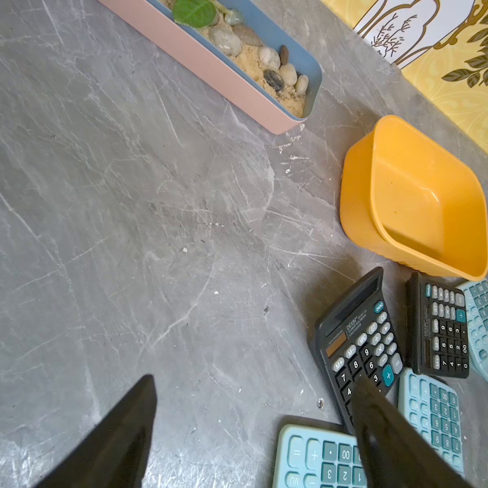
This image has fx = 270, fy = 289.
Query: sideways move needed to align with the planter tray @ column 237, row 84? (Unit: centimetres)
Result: left 1.3cm
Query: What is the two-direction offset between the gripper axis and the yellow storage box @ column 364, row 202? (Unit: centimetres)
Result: right 13.2cm / down 2.2cm
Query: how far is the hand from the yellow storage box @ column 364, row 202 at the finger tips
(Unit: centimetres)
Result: 27.2cm
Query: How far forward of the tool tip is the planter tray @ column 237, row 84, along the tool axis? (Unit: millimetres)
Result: 258mm
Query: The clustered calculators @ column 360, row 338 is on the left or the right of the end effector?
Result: right
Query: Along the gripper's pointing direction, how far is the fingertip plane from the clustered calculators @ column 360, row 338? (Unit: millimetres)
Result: 166mm
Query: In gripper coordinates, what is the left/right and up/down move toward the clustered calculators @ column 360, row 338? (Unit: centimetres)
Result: right 12.5cm / down 14.8cm
